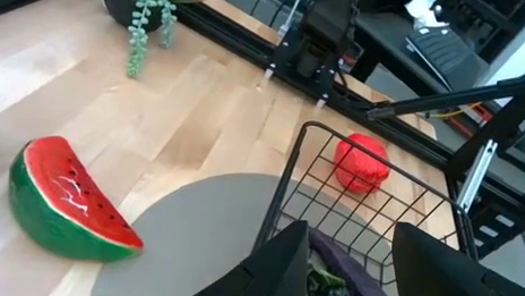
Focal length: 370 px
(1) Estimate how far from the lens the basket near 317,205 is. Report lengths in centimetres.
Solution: 50.8
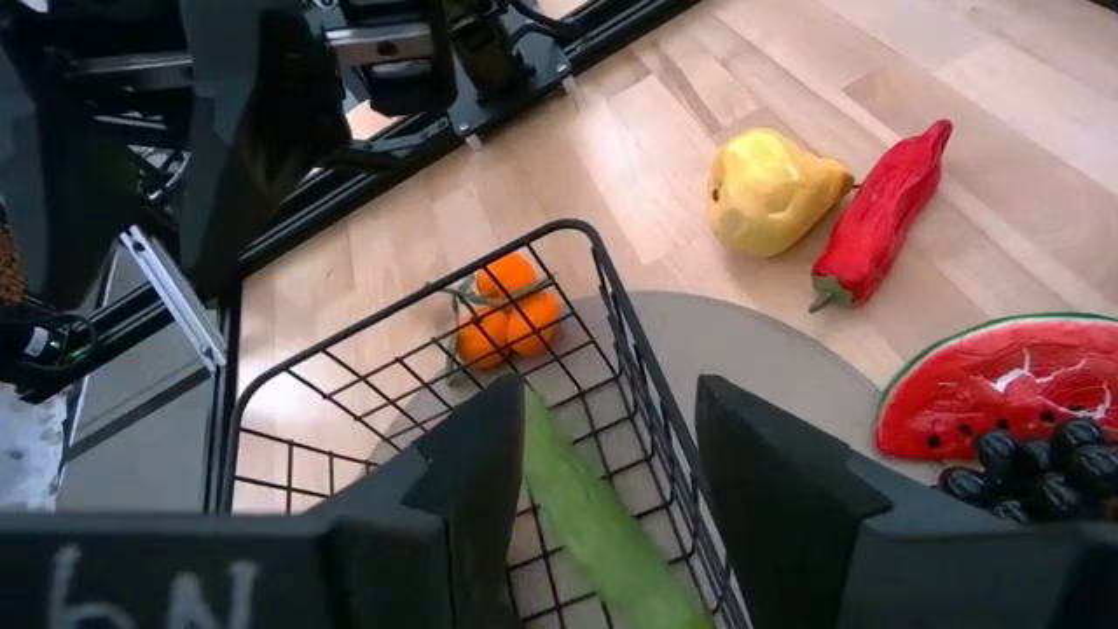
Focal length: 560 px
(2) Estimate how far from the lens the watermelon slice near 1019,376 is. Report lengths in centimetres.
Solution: 25.7
